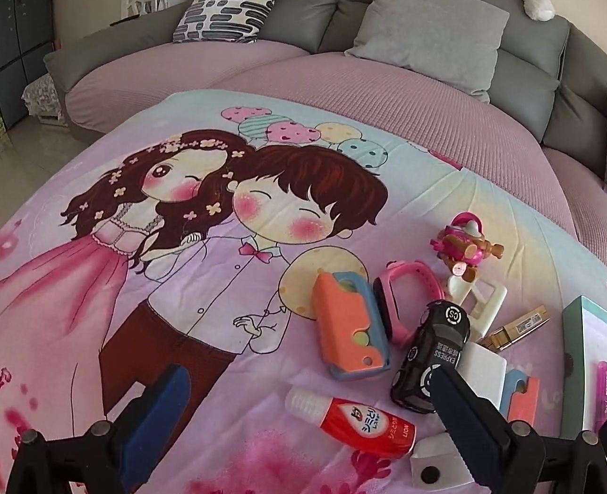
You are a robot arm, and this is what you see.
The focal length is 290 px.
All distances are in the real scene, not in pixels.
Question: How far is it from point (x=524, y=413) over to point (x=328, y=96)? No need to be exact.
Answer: Looks like 51 centimetres.

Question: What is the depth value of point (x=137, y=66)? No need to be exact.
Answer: The depth is 67 centimetres.

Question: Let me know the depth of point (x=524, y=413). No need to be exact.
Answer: It's roughly 13 centimetres from the lens.

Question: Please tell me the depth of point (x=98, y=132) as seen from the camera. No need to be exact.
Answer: Roughly 75 centimetres from the viewpoint.

